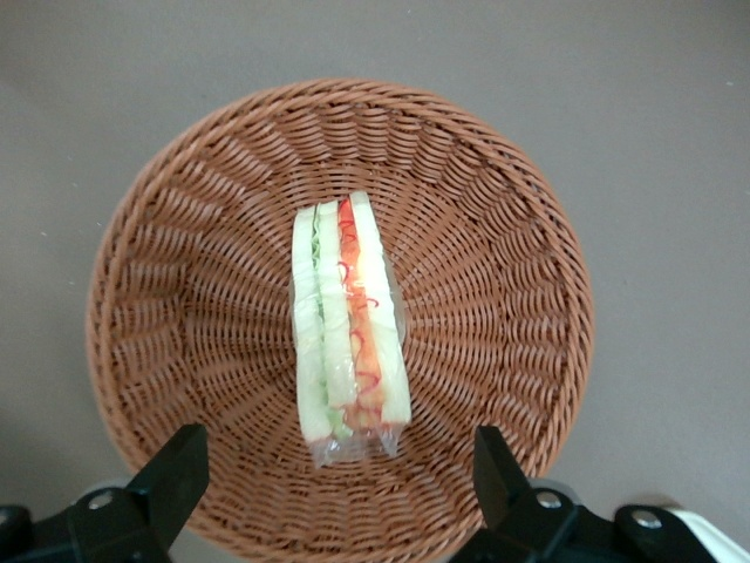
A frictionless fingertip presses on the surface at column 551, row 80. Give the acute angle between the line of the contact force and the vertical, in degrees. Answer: about 0°
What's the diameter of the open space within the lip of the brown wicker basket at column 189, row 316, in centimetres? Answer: about 26.8 cm
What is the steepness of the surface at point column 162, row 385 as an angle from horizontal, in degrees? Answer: about 57°
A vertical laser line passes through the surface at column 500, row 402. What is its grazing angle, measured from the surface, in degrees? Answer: about 29°
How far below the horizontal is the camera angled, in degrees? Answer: about 85°
